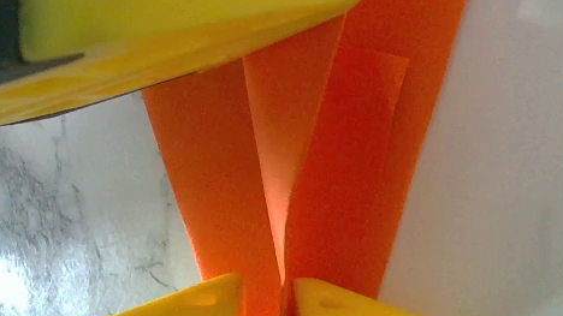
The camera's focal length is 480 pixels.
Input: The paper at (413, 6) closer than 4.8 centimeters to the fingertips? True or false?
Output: false
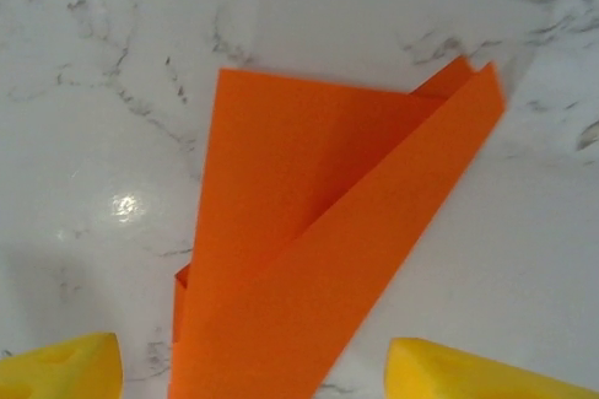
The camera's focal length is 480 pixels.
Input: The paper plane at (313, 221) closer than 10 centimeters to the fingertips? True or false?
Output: true
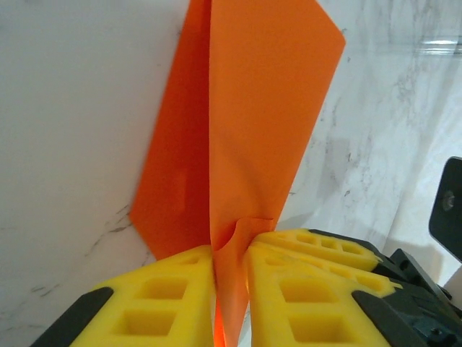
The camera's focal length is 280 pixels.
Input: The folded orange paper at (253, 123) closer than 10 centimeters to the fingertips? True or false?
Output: true
